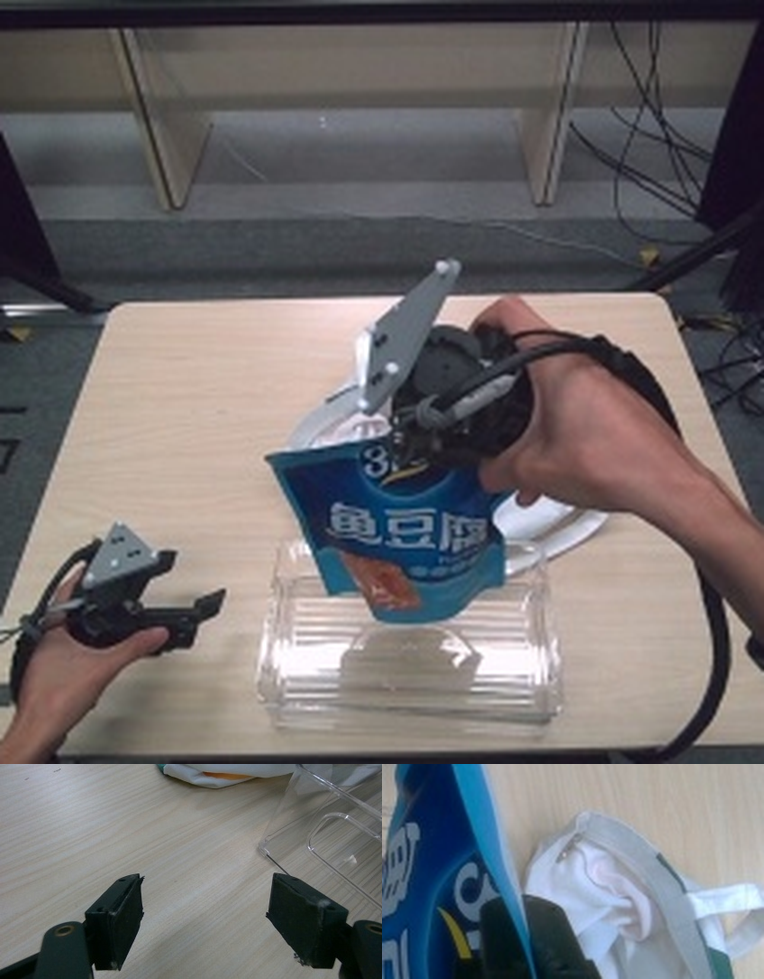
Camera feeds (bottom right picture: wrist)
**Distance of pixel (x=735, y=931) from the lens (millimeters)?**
497 millimeters

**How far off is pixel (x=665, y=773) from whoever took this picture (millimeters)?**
531 millimeters

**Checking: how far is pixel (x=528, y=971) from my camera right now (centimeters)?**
8.0 centimeters

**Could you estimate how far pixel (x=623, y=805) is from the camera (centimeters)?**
50.0 centimeters

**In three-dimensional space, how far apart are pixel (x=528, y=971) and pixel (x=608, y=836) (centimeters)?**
34.2 centimeters

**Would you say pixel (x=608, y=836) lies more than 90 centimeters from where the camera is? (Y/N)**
N

